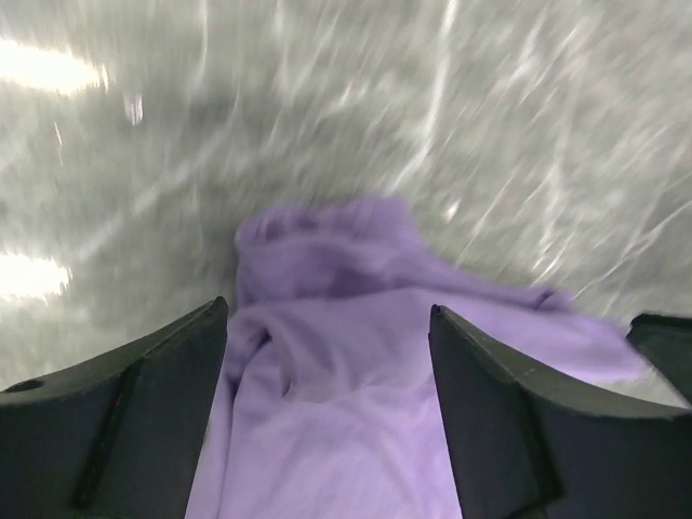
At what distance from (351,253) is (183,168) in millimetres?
87

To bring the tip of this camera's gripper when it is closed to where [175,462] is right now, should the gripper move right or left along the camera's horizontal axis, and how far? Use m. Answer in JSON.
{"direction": "left", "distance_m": 0.036}

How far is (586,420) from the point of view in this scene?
5.2 centimetres

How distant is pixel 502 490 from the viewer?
0.080 meters

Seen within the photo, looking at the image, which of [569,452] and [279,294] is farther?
[279,294]

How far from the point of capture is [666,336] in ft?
0.820

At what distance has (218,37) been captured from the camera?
17.6cm

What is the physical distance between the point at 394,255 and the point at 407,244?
0.018 meters

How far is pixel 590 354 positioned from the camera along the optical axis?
0.269m

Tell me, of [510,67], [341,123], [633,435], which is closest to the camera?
[633,435]

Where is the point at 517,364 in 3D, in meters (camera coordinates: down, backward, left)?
(0.022, -0.090, -0.037)

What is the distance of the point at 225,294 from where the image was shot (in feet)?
0.696

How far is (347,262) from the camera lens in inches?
8.28

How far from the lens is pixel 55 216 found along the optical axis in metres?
0.170

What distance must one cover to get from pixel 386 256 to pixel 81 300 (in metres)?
0.144

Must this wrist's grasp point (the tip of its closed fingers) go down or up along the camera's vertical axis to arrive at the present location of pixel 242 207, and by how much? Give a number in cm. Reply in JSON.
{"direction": "up", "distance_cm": 4.4}

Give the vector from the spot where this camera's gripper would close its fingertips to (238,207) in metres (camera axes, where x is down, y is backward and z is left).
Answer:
(-0.044, -0.052, 0.045)

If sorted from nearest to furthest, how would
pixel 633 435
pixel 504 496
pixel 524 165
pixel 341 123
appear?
pixel 633 435, pixel 504 496, pixel 341 123, pixel 524 165

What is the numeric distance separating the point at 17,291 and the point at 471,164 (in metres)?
0.238

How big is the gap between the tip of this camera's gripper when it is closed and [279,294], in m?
0.058

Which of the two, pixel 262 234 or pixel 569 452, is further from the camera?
pixel 262 234

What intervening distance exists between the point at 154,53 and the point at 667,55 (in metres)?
0.343

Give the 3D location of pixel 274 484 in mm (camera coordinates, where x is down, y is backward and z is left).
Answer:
(113, -214, 36)

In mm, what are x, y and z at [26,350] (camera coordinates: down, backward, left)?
(38, -181, 137)

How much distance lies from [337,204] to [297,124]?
4.6cm

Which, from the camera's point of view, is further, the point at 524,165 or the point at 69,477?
the point at 524,165

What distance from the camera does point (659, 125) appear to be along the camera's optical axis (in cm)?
32.2
